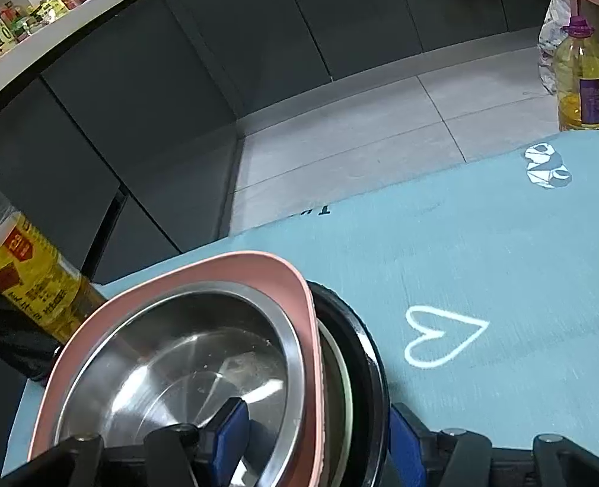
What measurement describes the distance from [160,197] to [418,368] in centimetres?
88.4

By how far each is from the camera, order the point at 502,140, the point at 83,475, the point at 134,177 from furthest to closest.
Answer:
the point at 502,140 > the point at 134,177 > the point at 83,475

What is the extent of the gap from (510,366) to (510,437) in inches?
1.55

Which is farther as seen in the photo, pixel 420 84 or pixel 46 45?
pixel 420 84

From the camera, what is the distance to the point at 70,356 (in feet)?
0.580

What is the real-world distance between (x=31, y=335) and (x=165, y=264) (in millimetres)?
142

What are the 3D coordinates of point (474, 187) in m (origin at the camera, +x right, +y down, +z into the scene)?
(0.126, -0.044, 0.304)

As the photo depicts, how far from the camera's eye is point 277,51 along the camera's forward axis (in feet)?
4.826

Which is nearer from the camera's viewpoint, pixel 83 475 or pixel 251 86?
pixel 83 475

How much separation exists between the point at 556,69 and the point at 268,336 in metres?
1.155

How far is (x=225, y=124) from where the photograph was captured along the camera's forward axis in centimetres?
153.9

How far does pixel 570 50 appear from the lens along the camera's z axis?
34.34 inches

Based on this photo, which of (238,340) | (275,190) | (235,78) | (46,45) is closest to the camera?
(238,340)

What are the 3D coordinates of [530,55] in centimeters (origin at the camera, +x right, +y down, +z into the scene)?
(82.7, -72.0, 135.9)

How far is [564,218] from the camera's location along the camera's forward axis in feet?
0.825

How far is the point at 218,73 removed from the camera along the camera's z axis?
1519 millimetres

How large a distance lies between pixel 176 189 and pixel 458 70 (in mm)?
1087

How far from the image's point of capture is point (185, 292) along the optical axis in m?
0.180

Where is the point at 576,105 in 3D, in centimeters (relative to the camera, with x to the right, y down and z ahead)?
(68.2, -37.2, 91.5)

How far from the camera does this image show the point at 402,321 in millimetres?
252

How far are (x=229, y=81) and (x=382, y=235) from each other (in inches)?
55.39

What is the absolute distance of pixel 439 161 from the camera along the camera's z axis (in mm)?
1164
